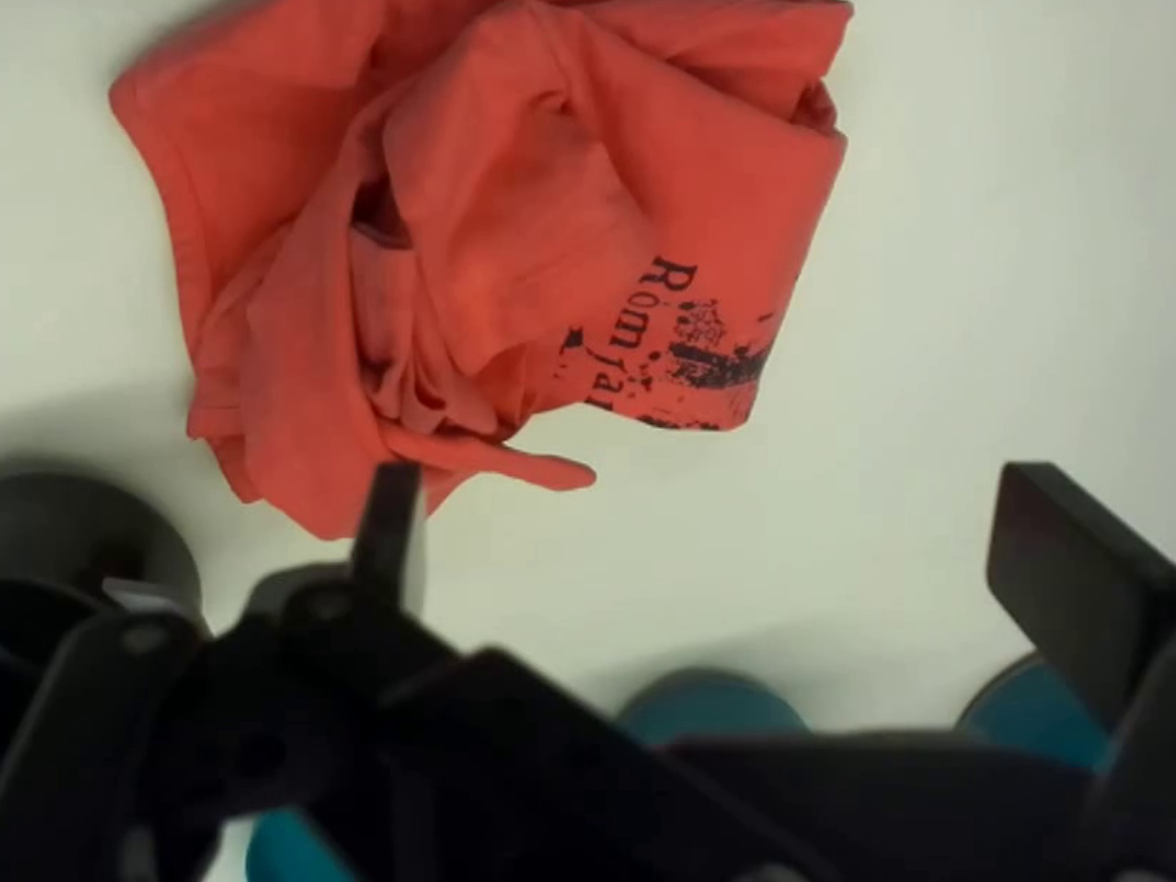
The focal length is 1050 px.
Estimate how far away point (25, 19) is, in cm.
34.5
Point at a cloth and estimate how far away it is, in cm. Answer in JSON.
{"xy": [495, 159], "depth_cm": 32.7}
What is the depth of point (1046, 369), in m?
0.45
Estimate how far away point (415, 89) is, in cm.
32.4
